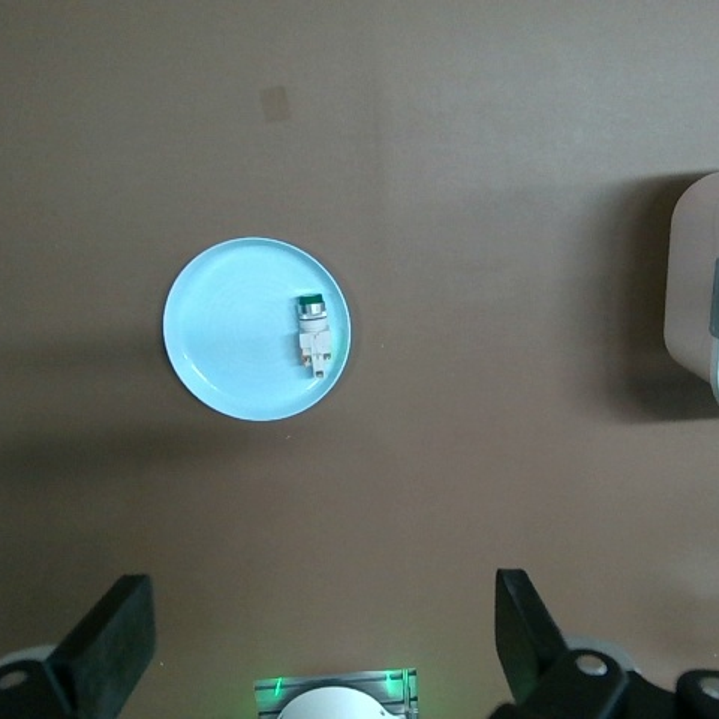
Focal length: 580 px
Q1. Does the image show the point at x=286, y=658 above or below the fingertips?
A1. below

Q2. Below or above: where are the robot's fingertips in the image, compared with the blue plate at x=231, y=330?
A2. below

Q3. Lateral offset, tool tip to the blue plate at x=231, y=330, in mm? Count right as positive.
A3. -125

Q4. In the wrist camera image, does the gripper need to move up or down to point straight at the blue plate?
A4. up

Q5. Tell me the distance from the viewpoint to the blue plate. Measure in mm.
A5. 585

